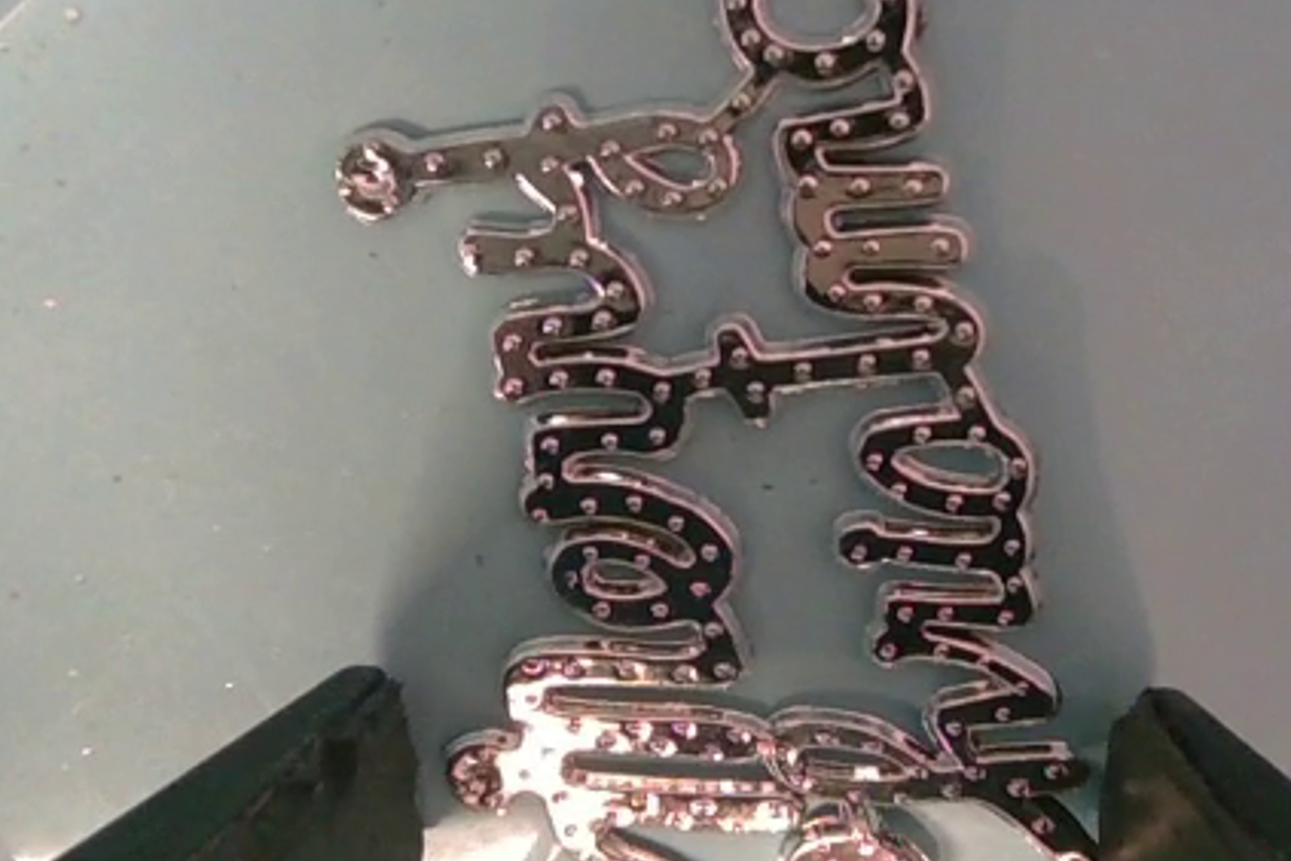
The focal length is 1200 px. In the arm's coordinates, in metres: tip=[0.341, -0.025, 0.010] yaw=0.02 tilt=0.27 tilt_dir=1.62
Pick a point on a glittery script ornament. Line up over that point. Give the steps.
Glittery script ornament: at (618, 740)
Spot straight below the gripper: (774, 721)
Error right in the image ≈ -0.013 m
Error up in the image ≈ -0.002 m
Image right, in the arm's axes = (cos(yaw), sin(yaw)) = (cos(0.02), sin(0.02)) = (1.000, 0.020)
Image up, in the arm's axes = (-sin(yaw), cos(yaw)) = (-0.020, 1.000)
Move = error right * image right + error up * image up = -0.013 * (1.000, 0.020) + (-0.002) * (-0.020, 1.000) = (-0.013, -0.002) m
Target = tip + move = (0.341, -0.025) + (-0.013, -0.002) = (0.328, -0.027) m
Distance to move = sqrt((-0.013)^2 + (-0.002)^2) = 0.013 m
Lined up to begin with (within 0.02 m)? 0.013 < 0.02, so yes
